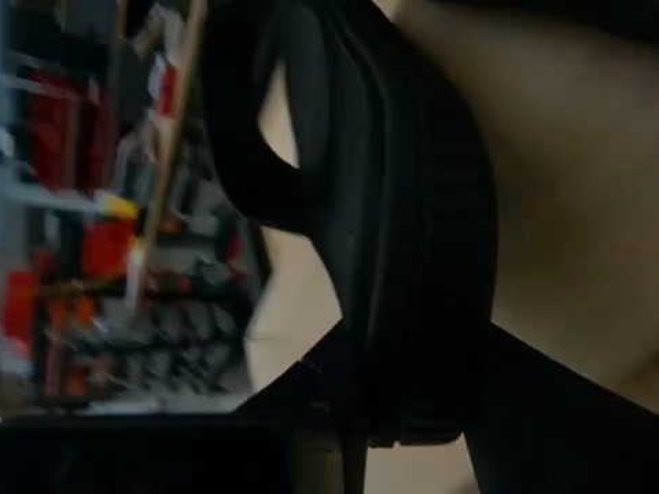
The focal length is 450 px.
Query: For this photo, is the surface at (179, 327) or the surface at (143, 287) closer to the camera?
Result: The surface at (143, 287).
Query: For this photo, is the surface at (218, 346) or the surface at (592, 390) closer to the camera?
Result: The surface at (592, 390).
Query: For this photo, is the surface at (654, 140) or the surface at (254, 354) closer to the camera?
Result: The surface at (654, 140).
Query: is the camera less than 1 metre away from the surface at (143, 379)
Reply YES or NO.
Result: NO.
